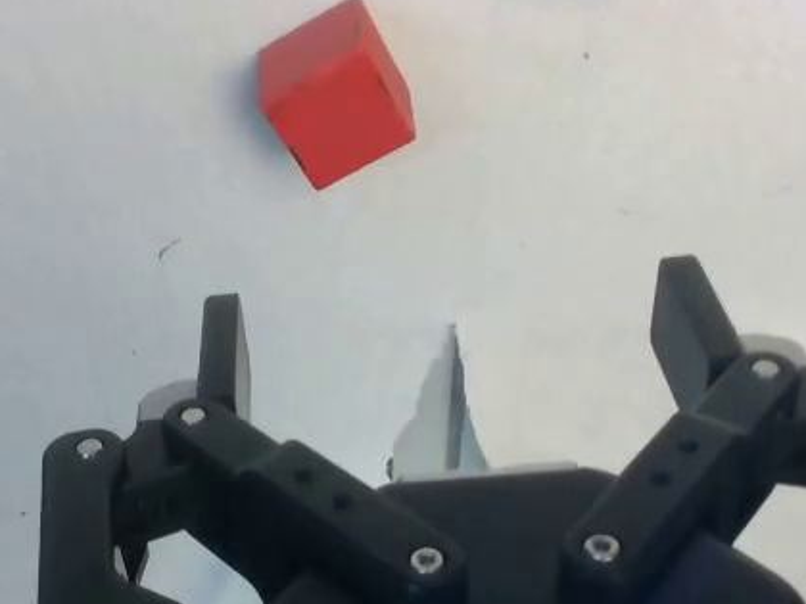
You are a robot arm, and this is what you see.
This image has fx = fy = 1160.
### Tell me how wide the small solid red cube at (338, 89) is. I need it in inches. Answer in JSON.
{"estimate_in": 2.3}

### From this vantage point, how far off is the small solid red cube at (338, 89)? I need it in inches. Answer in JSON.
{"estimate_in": 18.5}

